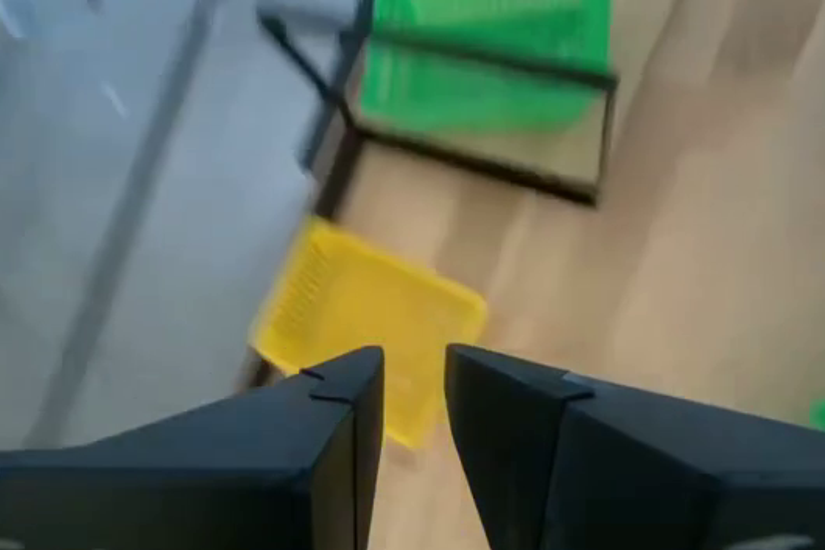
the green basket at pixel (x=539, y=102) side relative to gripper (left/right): right
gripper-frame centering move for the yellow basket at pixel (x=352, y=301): 2.3 cm left, then 10.6 cm down
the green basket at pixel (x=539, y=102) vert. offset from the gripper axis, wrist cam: 5.6 cm up
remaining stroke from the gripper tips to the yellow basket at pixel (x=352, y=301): 30.8 cm
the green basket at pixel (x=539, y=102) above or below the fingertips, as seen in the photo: above
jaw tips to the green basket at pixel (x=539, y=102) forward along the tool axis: 24.7 cm
